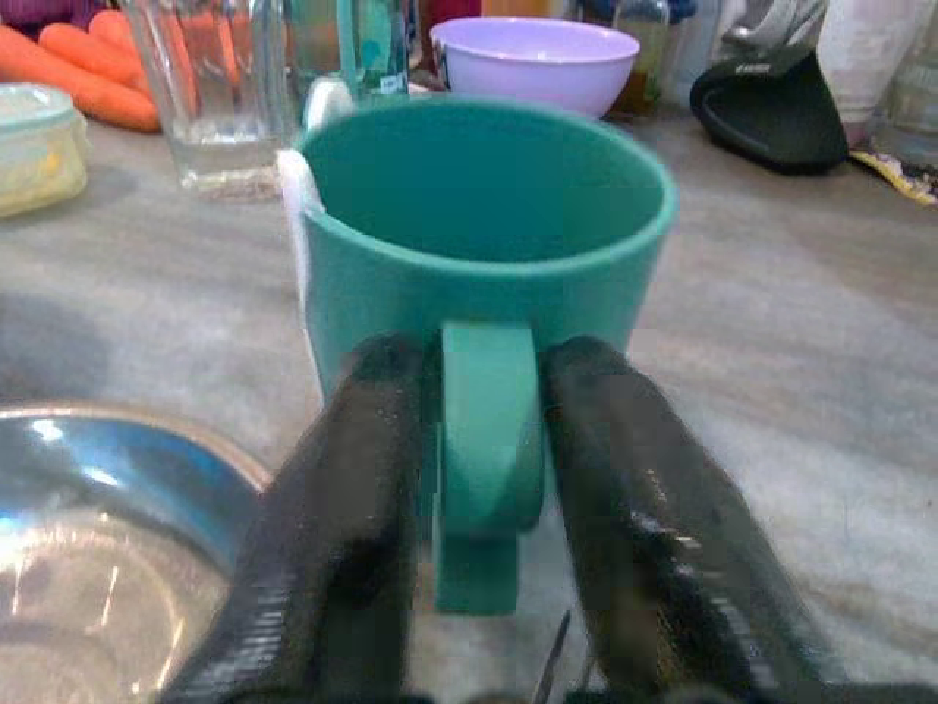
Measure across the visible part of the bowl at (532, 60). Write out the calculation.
Physical size ≈ 12.3 cm
Endpoints: (435, 43), (628, 77)
Size in the image = sqrt((628 - 435)^2 + (77 - 43)^2) = 196 px
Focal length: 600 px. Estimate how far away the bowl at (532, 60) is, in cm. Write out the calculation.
Distance = focal length * physical size / size in the image = 600 * 12.3 / 196 = 37.7 cm
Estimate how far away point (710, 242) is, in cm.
29.8
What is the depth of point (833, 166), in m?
0.38
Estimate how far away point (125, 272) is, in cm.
26.2
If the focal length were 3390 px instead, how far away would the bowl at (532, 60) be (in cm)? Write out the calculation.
Distance = focal length * physical size / size in the image = 3390 * 12.3 / 196 = 212.7 cm
